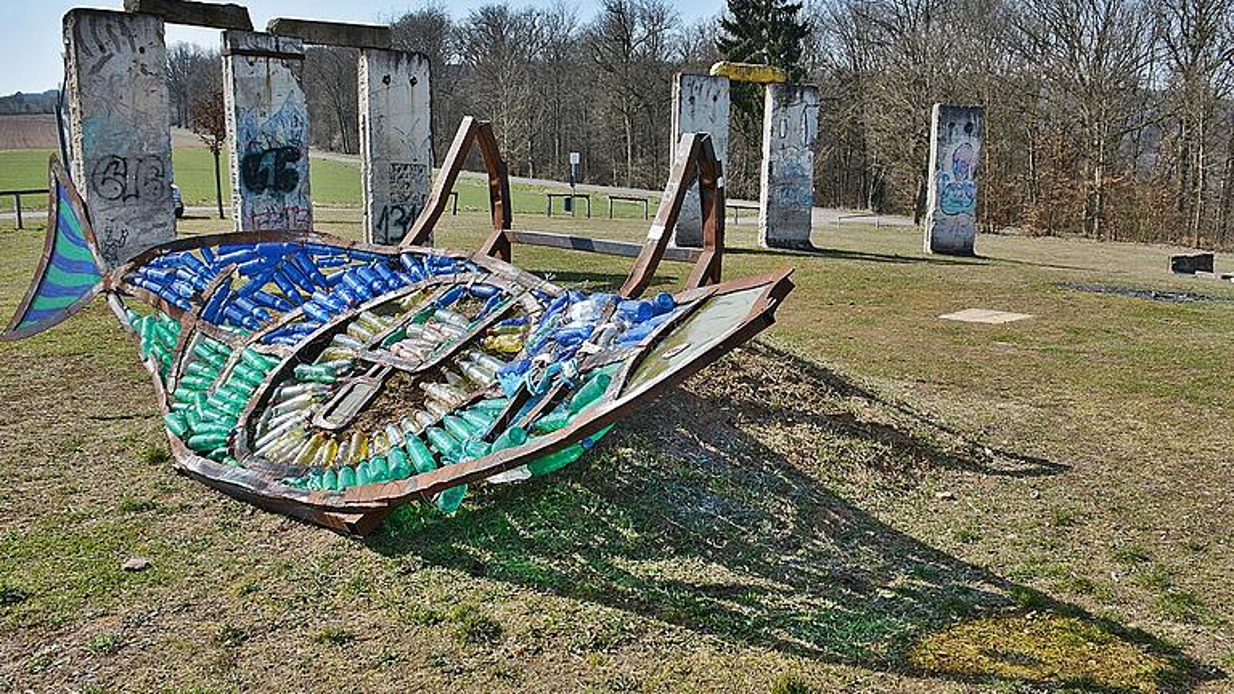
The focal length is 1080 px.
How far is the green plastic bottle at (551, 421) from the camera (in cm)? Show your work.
Edges: (531, 432), (570, 415)
Actual span ≈ 16.5 cm
Apparent span = sqrt((570 - 531)^2 + (432 - 415)^2) = 43 px
Distance = focal length * actual span / apparent span = 1080 * 16.5 / 43 = 414.4 cm
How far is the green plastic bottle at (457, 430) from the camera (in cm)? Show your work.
Edges: (444, 416), (477, 441)
Actual span ≈ 17.7 cm
Apparent span = sqrt((477 - 444)^2 + (441 - 416)^2) = 41 px
Distance = focal length * actual span / apparent span = 1080 * 17.7 / 41 = 466.2 cm
